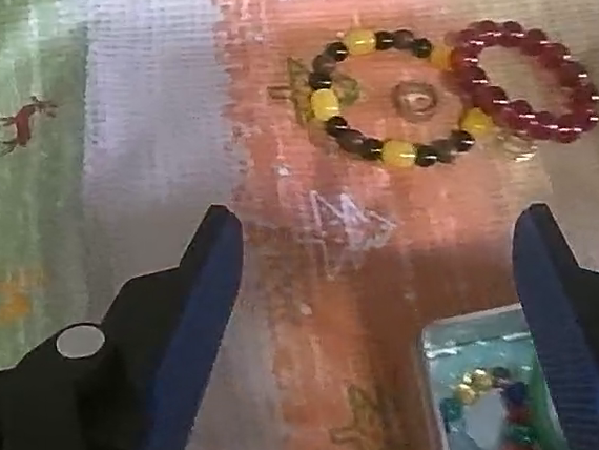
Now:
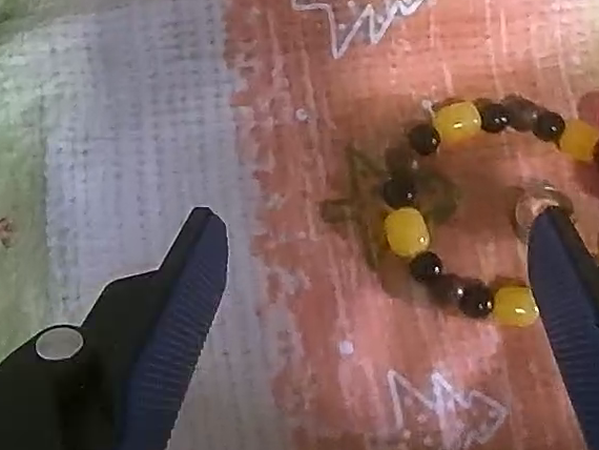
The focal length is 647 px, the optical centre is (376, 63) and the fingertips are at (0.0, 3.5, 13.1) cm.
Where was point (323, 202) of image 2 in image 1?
[271, 87]
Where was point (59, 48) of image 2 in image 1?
out of view
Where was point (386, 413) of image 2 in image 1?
[309, 216]
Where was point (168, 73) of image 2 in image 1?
[172, 7]
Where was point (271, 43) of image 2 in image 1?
out of view
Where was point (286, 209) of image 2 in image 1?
[247, 90]
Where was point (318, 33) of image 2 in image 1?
out of view
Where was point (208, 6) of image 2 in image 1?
out of view
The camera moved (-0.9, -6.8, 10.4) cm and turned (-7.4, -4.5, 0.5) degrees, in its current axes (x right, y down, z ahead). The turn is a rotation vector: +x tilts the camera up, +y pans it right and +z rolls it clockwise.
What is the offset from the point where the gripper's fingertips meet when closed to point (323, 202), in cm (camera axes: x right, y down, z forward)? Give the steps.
Match in image 1: (271, 87)
Lens distortion: small
Corrected for the turn = (271, 87) rotated by (7.4, 4.5, -0.5) degrees = (322, 4)
Disparity in y = 4 - 202 = -198 px
Pixels from centre = 4 - 63 = -59 px
Depth = (focal length * move down - pixels from centre * move ahead) / disparity = (647 * (-6.8) - (-59) * 10.4) / (-198) = (-4399.6 - (-613.6)) / (-198) = -3786 / (-198) = 19.1 cm
Right of the camera = (x - centre x) * depth / focal length = (323 - 376) * 19.1 / 647 = -1.6 cm
Down from the camera = (y - centre y) * depth / focal length = (202 - 63) * 19.1 / 647 = 4.1 cm
Offset = (right, down, depth) - fingertips = (-1.6, 4.1, 19.1) - (0.0, 3.5, 13.1) = (-1.6, 0.6, 6.0) cm
If I closed now, would that point be between the fingertips? no
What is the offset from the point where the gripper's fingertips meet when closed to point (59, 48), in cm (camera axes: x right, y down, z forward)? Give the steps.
Match in image 1: out of view, so can't triangulate
Depth by eye: about 19.4 cm
Right of the camera: about -10.4 cm
Down from the camera: about -0.5 cm
Offset = (right, down, depth) - fingertips = (-10.4, -0.5, 19.4) - (0.0, 3.5, 13.1) = (-10.4, -4.0, 6.3) cm
If I closed now, would that point be between the fingertips? no
